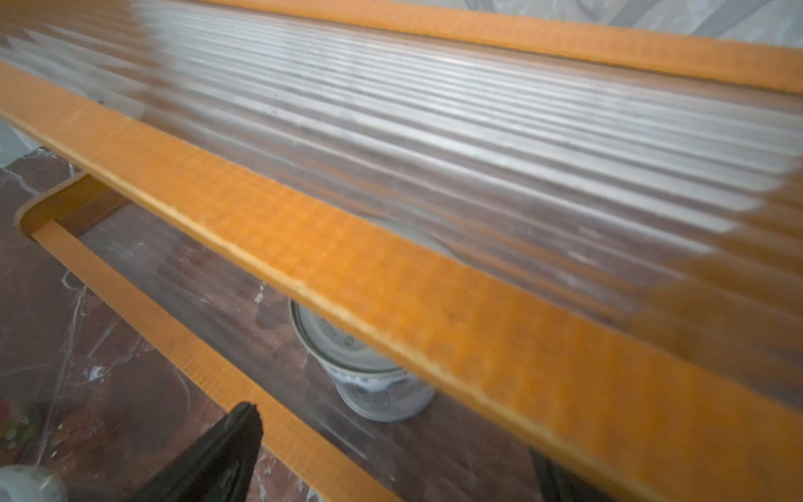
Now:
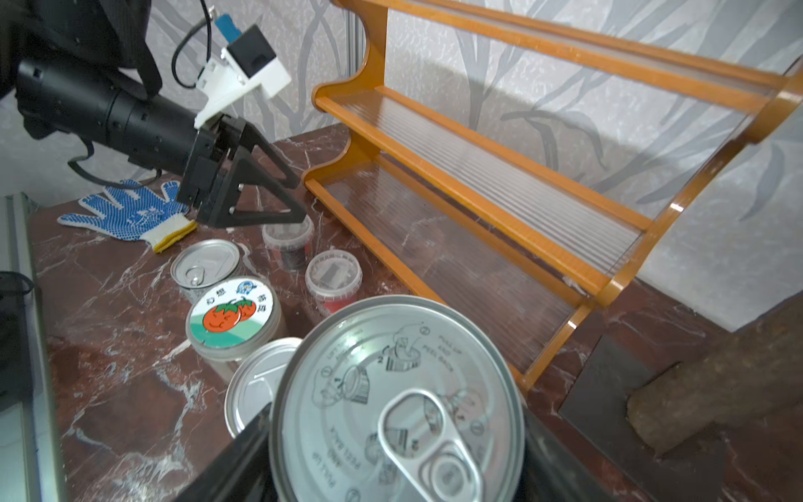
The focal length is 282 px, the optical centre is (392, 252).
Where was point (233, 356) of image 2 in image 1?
out of view
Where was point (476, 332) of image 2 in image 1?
moved
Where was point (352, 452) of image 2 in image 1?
moved
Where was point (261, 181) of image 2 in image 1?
moved
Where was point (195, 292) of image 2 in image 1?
out of view
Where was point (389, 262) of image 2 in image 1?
[209, 385]
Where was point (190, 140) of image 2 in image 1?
out of view
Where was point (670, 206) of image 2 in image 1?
out of view
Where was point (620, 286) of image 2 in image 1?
out of view
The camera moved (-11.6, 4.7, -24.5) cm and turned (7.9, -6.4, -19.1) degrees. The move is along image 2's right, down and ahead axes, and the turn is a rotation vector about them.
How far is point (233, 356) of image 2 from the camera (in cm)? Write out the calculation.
In image 1: out of view, so can't triangulate
Estimated depth ≈ 26.2 cm
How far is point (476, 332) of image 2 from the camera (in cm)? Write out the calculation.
In image 1: it moved, so can't triangulate
Estimated depth ≈ 10.2 cm
